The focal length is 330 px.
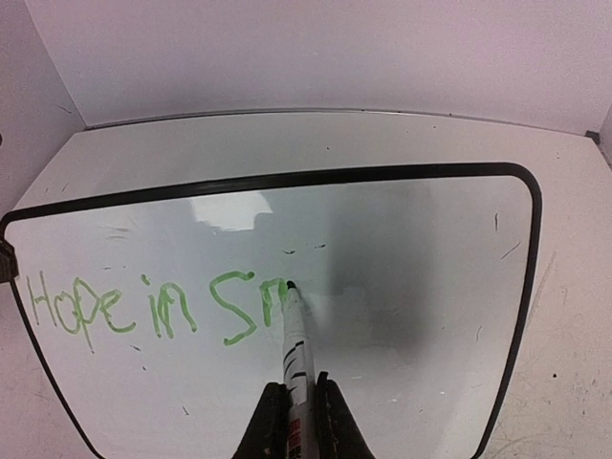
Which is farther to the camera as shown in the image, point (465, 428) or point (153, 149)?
point (153, 149)

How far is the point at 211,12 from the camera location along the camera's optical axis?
45.4 cm

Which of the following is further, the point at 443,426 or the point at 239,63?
the point at 239,63

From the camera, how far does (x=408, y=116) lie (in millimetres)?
483

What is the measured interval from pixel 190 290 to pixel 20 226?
11.0cm

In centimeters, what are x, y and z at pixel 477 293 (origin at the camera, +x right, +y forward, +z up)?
(8.2, 13.4, -2.8)

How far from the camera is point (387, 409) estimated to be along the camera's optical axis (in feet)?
0.504

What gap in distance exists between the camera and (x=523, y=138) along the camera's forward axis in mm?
419

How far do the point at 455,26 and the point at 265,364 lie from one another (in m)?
0.500

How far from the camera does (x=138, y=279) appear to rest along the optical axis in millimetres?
141

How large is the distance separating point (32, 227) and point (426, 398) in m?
0.230

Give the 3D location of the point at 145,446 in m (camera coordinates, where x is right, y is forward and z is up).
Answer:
(-0.105, 0.176, -0.147)

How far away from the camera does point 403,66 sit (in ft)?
1.519

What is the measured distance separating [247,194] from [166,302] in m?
0.065

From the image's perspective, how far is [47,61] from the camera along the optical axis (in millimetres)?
561

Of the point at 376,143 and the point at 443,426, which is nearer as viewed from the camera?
the point at 443,426

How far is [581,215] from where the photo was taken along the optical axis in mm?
312
